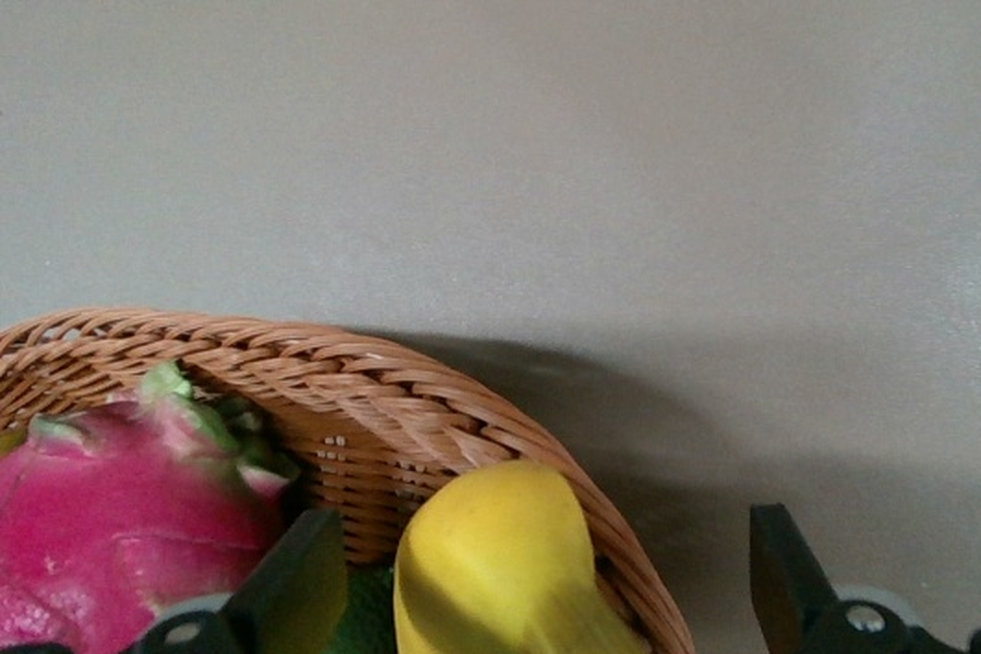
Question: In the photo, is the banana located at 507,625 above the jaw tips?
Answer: nope

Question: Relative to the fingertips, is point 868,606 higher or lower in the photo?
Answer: lower

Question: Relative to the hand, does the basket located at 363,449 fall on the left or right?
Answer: left

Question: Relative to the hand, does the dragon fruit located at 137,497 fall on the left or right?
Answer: left

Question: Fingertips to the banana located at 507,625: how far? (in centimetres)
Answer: 4

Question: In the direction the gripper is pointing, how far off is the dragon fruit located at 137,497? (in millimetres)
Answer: 41

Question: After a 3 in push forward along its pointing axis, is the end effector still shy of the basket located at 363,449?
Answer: yep

